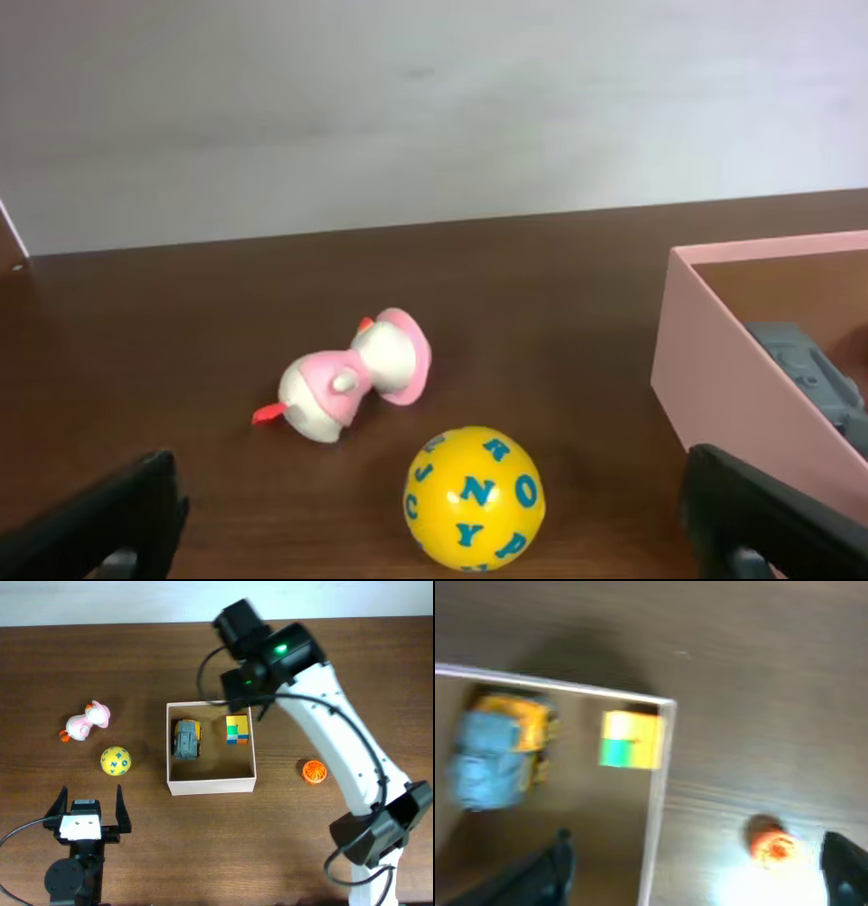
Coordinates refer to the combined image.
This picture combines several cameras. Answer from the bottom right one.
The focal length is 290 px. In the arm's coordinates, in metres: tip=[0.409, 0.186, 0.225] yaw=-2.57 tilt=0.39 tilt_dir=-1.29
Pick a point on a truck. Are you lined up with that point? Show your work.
Truck: at (499, 753)
Where the gripper would land: (667, 763)
Error right in the picture ~ -0.142 m
Error up in the picture ~ 0.018 m
Picture right, in the arm's axes = (cos(yaw), sin(yaw)) = (cos(-2.57), sin(-2.57)) = (-0.841, -0.541)
Picture up, in the arm's axes = (-sin(yaw), cos(yaw)) = (0.541, -0.841)
Move = error right * picture right + error up * picture up = -0.142 * (-0.841, -0.541) + 0.018 * (0.541, -0.841) = (0.129, 0.062) m
New position = tip + move = (0.409, 0.186) + (0.129, 0.062) = (0.538, 0.248) m
Length of the move = sqrt(0.129**2 + 0.062**2) = 0.143 m
Lined up (within 0.02 m)? 0.143 >= 0.02, so no
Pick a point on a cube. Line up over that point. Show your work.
Cube: at (632, 739)
Where the gripper would land: (667, 763)
Error right in the picture ~ -0.033 m
Error up in the picture ~ 0.028 m
Picture right, in the arm's axes = (cos(yaw), sin(yaw)) = (cos(-2.57), sin(-2.57)) = (-0.841, -0.541)
Picture up, in the arm's axes = (-sin(yaw), cos(yaw)) = (0.541, -0.841)
Move = error right * picture right + error up * picture up = -0.033 * (-0.841, -0.541) + 0.028 * (0.541, -0.841) = (0.043, -0.006) m
New position = tip + move = (0.409, 0.186) + (0.043, -0.006) = (0.452, 0.180) m
Length of the move = sqrt(0.043**2 + (-0.006)**2) = 0.043 m
Lined up to begin with (within 0.02 m)? 0.043 >= 0.02, so no
